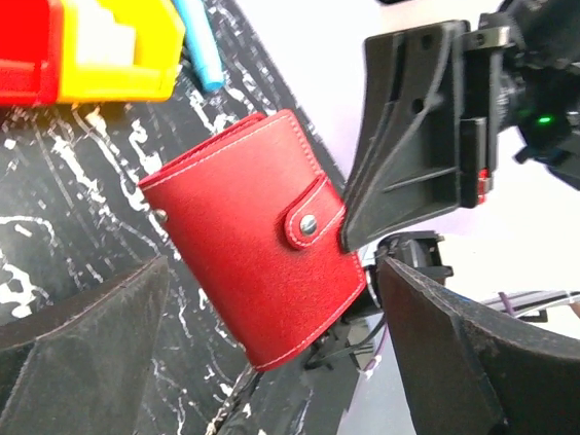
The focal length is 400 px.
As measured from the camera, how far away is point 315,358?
45.1cm

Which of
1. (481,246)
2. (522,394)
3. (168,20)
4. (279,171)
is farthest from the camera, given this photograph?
(481,246)

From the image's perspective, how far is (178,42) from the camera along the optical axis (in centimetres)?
36.1

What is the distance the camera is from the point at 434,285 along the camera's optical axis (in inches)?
4.44

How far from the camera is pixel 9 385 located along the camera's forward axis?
0.062m

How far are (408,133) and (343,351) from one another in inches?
13.91

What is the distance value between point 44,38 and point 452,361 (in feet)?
0.988

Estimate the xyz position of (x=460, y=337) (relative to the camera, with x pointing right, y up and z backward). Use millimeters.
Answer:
(37, -26, -89)

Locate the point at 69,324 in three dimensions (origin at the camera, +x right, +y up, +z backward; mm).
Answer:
(-45, -22, -81)

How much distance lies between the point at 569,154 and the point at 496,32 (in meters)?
0.133

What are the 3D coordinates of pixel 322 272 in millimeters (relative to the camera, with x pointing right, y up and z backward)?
(15, -26, -193)

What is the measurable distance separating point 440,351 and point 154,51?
36.3 centimetres

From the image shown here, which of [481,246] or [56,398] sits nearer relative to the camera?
[56,398]

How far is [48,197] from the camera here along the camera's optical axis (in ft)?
0.916

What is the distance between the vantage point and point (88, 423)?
8.8cm

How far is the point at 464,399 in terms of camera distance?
3.42 inches

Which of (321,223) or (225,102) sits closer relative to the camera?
(321,223)

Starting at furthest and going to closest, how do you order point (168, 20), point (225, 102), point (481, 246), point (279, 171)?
point (225, 102) → point (481, 246) → point (168, 20) → point (279, 171)

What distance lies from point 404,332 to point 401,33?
166 mm

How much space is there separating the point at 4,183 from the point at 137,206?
101 mm

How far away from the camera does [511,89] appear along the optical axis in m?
0.249

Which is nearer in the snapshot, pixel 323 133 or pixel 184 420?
pixel 184 420

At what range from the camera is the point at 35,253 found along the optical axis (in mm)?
257
